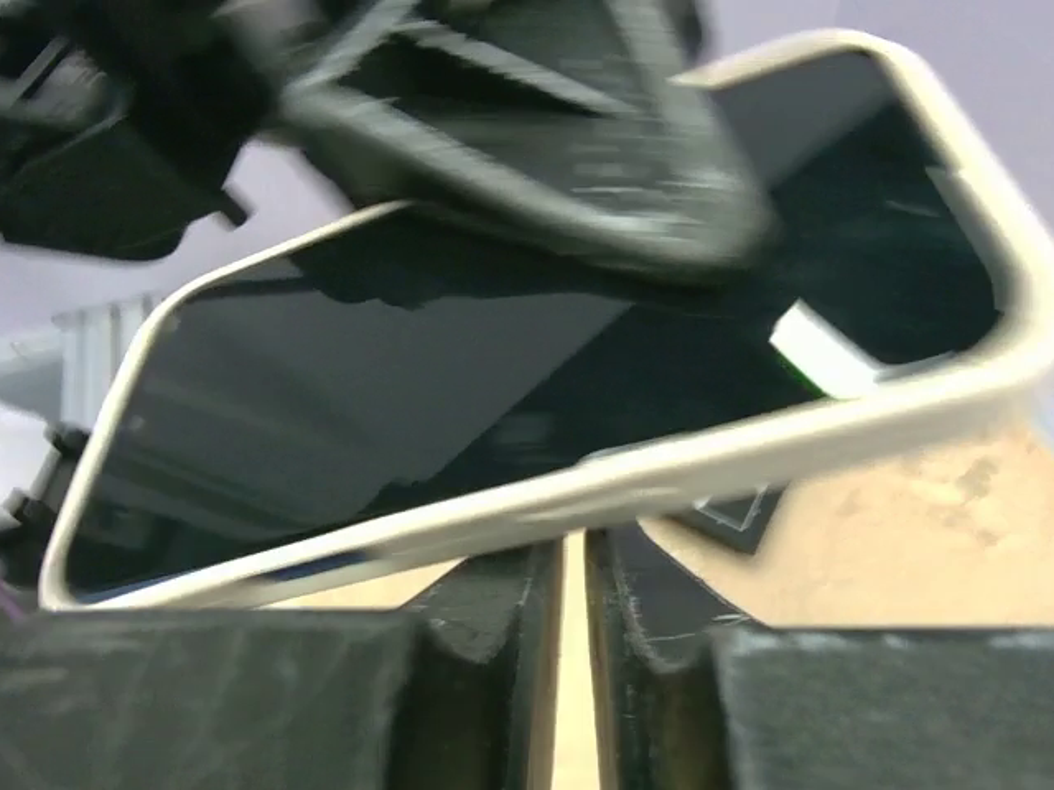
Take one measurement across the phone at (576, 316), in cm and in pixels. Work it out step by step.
Actual size ≈ 15.3 cm
Edge pixels: (86, 449), (1019, 197)
Apparent size = √((1019 − 86)² + (449 − 197)²) = 966 px
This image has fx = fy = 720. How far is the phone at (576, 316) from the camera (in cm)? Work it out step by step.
Distance from the camera = focal length × actual size / apparent size = 720 × 15.3 / 966 = 11.4 cm
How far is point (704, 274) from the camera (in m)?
0.098
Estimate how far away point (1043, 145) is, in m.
0.577
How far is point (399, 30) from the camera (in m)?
0.126
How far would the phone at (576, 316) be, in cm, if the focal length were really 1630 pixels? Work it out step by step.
Distance from the camera = focal length × actual size / apparent size = 1630 × 15.3 / 966 = 25.8 cm
